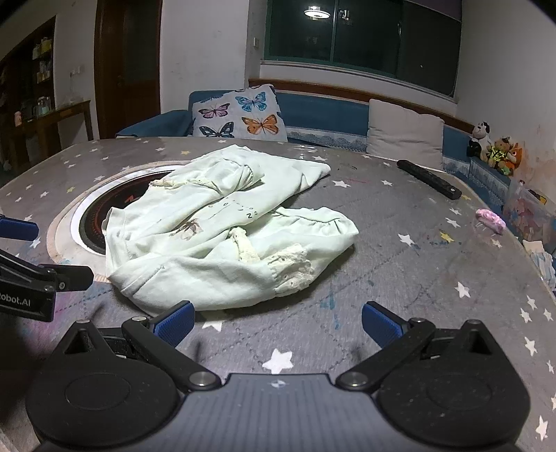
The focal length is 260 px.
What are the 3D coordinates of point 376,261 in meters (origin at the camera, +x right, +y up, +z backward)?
(0.098, -0.022, -0.245)

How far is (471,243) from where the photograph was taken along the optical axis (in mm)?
291

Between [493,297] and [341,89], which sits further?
[341,89]

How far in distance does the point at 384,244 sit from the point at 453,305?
0.104 meters

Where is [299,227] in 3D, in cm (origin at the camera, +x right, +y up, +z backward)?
(2.2, 1.2, -26.6)

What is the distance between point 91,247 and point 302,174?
29.9 cm

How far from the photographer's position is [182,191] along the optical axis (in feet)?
0.980

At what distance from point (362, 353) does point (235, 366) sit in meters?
0.087

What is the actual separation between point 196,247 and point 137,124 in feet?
5.470

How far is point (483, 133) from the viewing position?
1.441 meters

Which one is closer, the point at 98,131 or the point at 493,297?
the point at 493,297

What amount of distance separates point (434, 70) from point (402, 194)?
2.725 meters

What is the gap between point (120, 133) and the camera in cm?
128.4

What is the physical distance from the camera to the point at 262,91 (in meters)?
1.576

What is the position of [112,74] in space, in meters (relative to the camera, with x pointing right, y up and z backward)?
(-1.677, 1.673, -1.792)

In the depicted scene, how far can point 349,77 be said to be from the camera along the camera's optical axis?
2067 mm

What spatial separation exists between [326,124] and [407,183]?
1.490 metres

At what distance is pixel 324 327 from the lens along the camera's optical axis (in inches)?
7.02

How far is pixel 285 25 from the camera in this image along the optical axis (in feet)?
6.450

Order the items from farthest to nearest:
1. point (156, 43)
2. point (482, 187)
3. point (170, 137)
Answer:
point (156, 43)
point (482, 187)
point (170, 137)

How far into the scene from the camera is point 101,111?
1996 millimetres

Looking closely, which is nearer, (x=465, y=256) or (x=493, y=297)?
(x=493, y=297)

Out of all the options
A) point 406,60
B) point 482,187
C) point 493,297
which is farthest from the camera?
point 406,60
